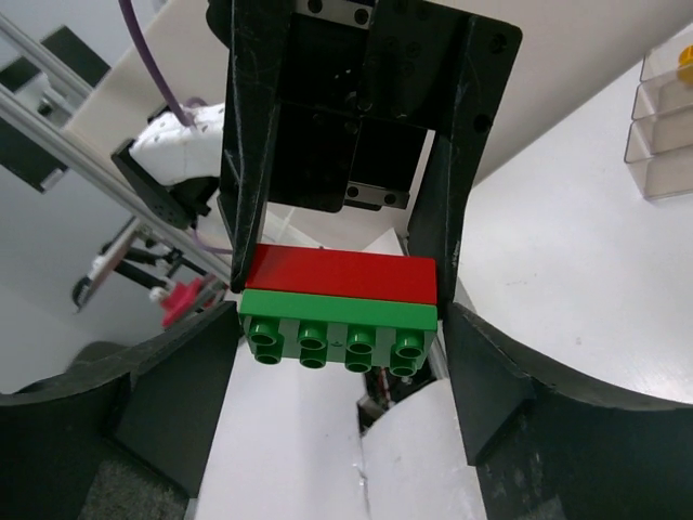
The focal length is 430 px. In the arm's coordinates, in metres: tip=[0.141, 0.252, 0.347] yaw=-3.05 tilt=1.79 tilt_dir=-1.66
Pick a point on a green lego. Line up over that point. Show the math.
Green lego: pixel (314, 329)
Spot straight below the gripper: (339, 311)
Error right in the image ~ -0.002 m
Error up in the image ~ -0.015 m
Image right, in the arm's axes = (cos(yaw), sin(yaw)) = (cos(-3.05), sin(-3.05)) = (-0.996, -0.091)
Image up, in the arm's axes = (-sin(yaw), cos(yaw)) = (0.091, -0.996)
Move = error right * image right + error up * image up = -0.002 * (-0.996, -0.091) + (-0.015) * (0.091, -0.996) = (0.001, 0.015) m
Goal = tip + move = (0.141, 0.252) + (0.001, 0.015) = (0.142, 0.267) m
Length of the move = sqrt(0.001**2 + 0.015**2) = 0.015 m
Lined up before moving (within 0.02 m)? 0.015 < 0.02, so yes
